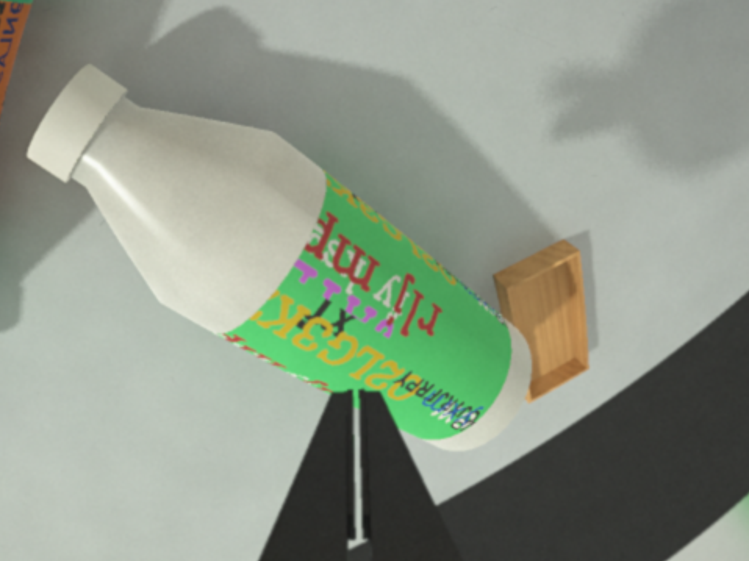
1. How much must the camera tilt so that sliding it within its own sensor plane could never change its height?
33°.
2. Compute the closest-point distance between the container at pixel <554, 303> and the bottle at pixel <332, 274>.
0.009 metres.
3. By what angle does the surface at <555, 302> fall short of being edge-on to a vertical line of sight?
90°.
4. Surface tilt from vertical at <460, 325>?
46°.
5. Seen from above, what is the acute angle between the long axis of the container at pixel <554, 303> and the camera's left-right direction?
71°.
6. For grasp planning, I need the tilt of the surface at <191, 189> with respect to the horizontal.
32°.
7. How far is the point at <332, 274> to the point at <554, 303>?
0.146 metres.
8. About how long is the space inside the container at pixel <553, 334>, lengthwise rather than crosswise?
0.074 metres.
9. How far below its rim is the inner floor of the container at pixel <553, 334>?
0.011 metres.
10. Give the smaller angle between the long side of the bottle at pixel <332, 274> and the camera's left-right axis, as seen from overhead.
43°.
